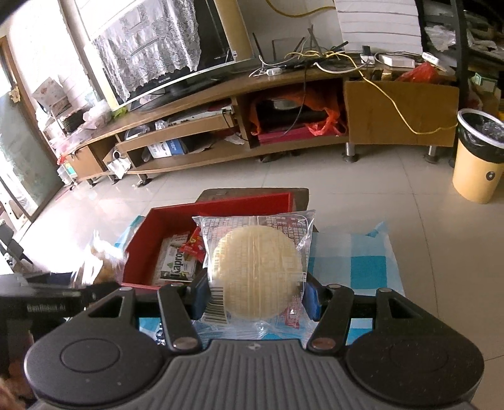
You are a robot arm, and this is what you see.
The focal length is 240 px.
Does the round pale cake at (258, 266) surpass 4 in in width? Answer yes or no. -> no
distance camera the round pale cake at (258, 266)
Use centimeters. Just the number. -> 11.8
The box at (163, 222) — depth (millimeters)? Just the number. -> 460
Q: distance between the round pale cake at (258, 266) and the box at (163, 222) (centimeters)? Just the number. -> 39.1
